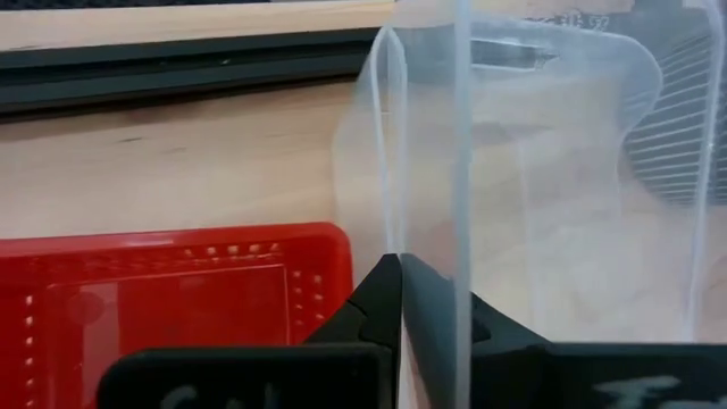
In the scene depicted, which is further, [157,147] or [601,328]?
[601,328]

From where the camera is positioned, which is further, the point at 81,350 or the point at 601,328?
the point at 601,328

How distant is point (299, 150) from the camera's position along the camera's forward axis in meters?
0.18

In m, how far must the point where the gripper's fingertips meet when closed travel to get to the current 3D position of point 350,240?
0.08

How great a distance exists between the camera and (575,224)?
0.780 feet

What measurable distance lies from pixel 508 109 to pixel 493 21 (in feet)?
0.17

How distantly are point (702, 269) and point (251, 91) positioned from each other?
344mm

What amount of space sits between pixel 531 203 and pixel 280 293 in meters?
0.16

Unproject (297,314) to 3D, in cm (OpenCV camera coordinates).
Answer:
(-3.2, 4.8, 16.8)

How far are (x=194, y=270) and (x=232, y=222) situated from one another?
0.086 feet

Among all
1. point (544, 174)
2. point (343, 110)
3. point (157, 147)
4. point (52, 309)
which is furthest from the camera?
point (544, 174)

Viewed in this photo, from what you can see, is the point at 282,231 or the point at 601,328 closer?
the point at 282,231

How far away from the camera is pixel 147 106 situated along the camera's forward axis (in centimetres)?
15.9

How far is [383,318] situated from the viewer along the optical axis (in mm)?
67

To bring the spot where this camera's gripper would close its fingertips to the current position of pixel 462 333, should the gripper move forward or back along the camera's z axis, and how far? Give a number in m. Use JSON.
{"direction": "back", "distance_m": 0.048}

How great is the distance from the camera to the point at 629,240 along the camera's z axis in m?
0.25

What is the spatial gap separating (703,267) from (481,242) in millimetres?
205

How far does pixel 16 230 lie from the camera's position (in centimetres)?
14.2

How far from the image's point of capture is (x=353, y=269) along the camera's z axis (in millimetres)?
184

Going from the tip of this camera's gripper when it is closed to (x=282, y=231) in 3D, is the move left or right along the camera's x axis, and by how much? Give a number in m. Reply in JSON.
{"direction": "left", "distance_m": 0.048}

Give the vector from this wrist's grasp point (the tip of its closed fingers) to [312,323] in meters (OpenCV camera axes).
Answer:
(-0.035, 0.034, 0.060)

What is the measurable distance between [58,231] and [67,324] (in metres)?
0.04

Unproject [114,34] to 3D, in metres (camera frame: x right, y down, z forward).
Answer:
(-0.104, -0.071, 0.150)

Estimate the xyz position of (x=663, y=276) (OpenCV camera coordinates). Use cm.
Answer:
(21.6, 4.9, 26.4)

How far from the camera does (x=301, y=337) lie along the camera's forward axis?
16.8 centimetres

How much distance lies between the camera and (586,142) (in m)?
0.24

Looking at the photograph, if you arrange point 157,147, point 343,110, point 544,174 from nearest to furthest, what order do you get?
point 157,147 < point 343,110 < point 544,174
